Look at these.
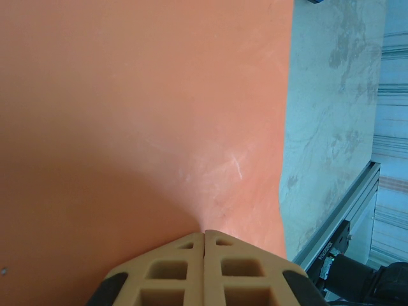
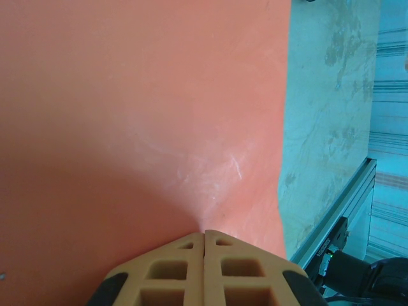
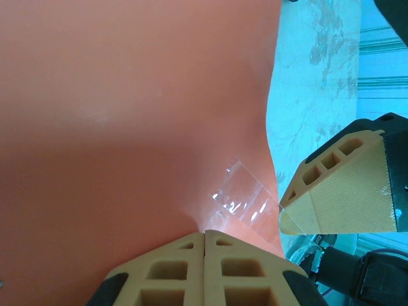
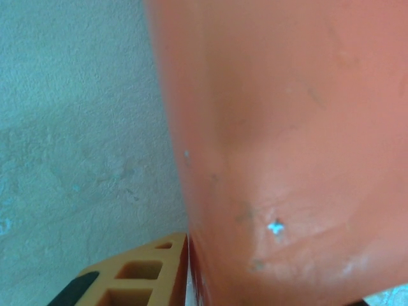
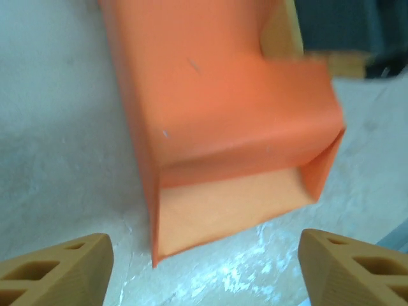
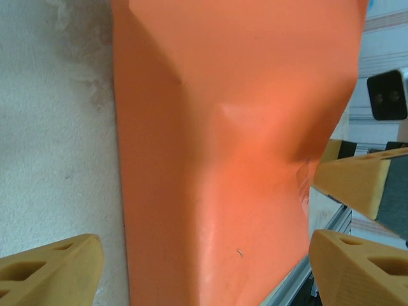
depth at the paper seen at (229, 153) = 4.9 inches
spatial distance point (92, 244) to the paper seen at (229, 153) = 2.9 inches
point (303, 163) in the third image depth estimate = 5.6 inches
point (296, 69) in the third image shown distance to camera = 11.1 inches
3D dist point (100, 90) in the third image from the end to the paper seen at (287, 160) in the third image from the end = 3.0 inches
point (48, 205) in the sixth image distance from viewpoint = 5.3 inches
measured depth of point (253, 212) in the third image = 4.4 inches
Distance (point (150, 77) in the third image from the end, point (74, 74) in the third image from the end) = 1.1 inches
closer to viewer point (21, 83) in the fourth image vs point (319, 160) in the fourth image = Point (319, 160) in the fourth image
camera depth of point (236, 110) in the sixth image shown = 4.8 inches
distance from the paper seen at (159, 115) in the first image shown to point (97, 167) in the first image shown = 0.9 inches
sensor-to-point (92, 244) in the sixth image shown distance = 3.4 inches
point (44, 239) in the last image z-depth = 5.3 inches
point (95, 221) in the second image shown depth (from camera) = 2.4 inches
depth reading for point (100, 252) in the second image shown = 2.5 inches
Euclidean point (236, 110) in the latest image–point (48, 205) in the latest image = 4.5 inches
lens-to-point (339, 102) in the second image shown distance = 14.1 inches
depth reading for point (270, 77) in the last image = 5.3 inches
